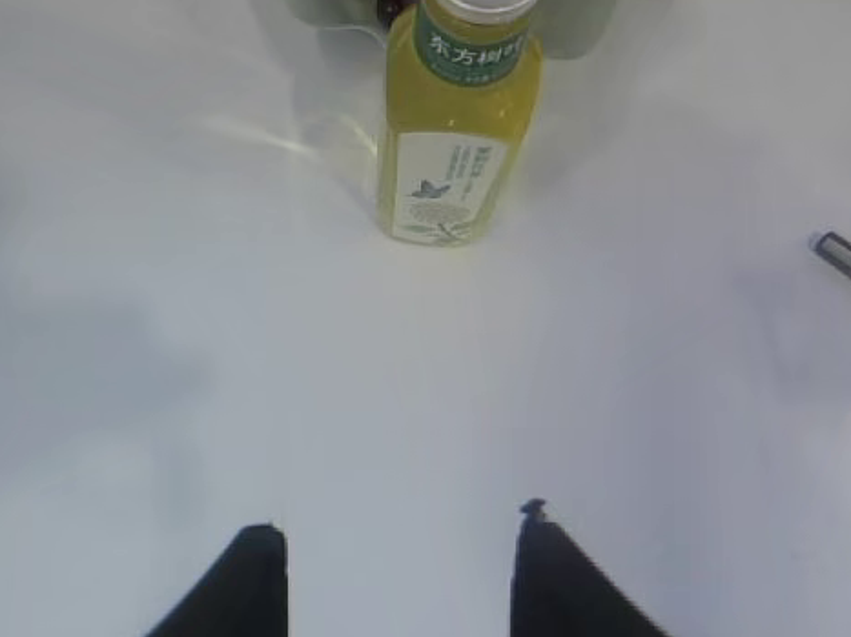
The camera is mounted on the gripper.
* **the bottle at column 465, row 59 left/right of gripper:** right
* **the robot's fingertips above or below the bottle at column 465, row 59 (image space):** below
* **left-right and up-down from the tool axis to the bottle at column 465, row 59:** right 2.5 centimeters / up 5.6 centimeters
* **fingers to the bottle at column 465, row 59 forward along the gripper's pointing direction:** 23.2 centimeters
